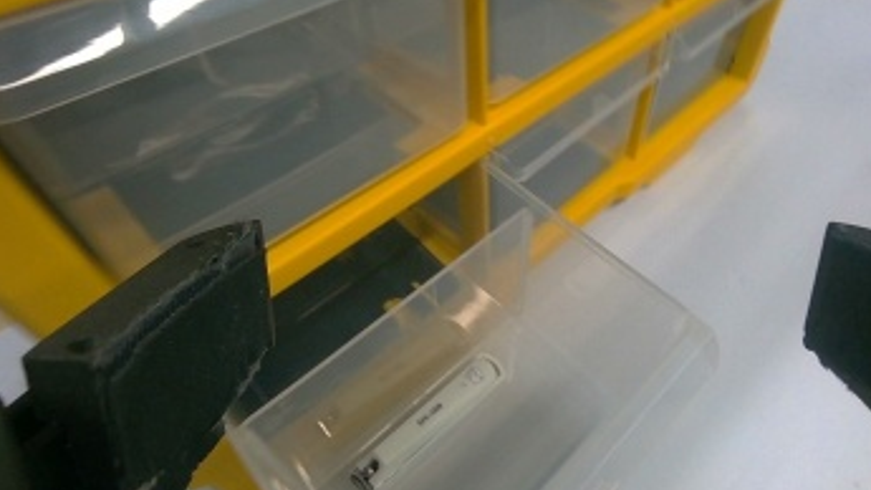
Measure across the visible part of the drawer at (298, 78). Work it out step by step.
Physical size ≈ 11.2 cm
Edge pixels: (23, 166), (461, 27)
Apparent size = √((461 − 23)² + (166 − 27)²) = 460 px
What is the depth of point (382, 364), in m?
0.184
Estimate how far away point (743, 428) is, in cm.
24.4
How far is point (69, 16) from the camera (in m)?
0.092
